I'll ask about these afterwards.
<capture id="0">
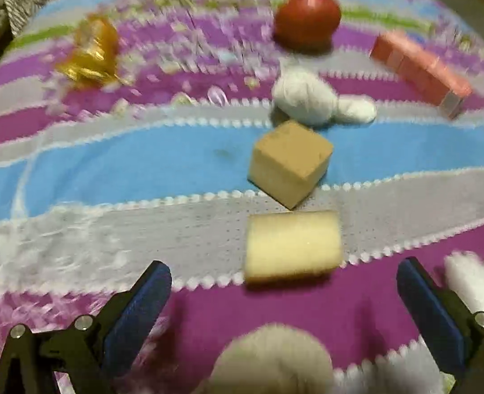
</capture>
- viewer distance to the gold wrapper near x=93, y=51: 8.1 in.
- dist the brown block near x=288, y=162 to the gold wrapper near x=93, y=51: 8.4 in.
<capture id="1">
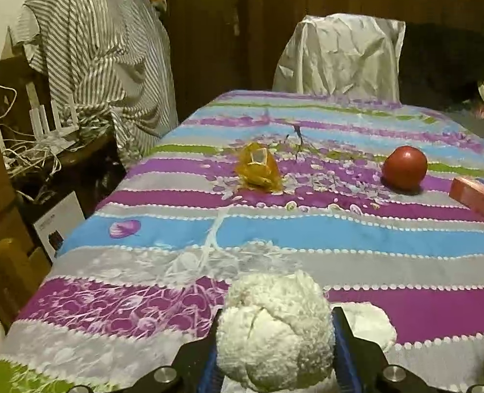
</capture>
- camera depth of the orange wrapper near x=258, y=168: 16.3 in.
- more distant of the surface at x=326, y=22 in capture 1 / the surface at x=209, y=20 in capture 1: The surface at x=209, y=20 in capture 1.
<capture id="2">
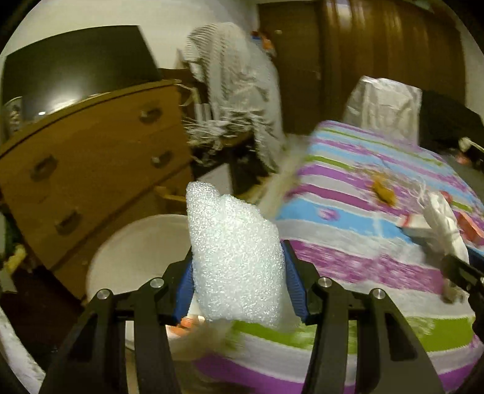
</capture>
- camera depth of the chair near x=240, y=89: 45.6 in.
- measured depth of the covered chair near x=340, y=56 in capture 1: 55.0 in.
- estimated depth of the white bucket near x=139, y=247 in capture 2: 12.6 in.
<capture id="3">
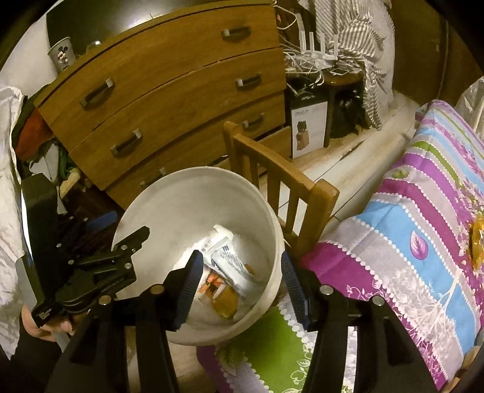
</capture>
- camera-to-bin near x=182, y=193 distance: 11.8 in.
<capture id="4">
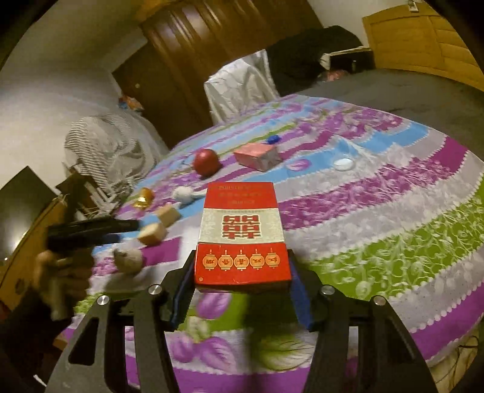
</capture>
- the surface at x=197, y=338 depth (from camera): 5.3 in.
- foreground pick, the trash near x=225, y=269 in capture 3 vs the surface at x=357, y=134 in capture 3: The trash near x=225, y=269 in capture 3.
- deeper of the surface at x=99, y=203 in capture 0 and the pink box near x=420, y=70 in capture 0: The pink box near x=420, y=70 in capture 0.
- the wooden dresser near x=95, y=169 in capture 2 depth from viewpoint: 17.7 in.
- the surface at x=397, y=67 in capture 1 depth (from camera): 54.8 in.
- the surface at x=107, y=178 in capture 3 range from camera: 18.2 in.
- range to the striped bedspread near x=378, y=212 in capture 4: 6.5 in.
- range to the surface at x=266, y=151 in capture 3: 11.4 in.
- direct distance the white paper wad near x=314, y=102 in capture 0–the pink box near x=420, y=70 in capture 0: 6.8 in.
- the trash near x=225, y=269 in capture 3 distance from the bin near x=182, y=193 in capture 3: 5.7 in.
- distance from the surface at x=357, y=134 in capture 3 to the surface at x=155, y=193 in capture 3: 47.5 in.
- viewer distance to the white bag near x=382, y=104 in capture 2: 42.7 in.
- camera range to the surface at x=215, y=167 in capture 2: 39.5 in.
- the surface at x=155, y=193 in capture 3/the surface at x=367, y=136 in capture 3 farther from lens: The surface at x=367, y=136 in capture 3.
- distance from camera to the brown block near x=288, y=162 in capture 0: 5.9 in.
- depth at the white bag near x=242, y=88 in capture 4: 52.4 in.
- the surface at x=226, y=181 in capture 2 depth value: 43.1 in.
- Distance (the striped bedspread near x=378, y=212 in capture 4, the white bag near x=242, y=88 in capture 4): 60.6 in.
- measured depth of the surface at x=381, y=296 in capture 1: 8.7 in.
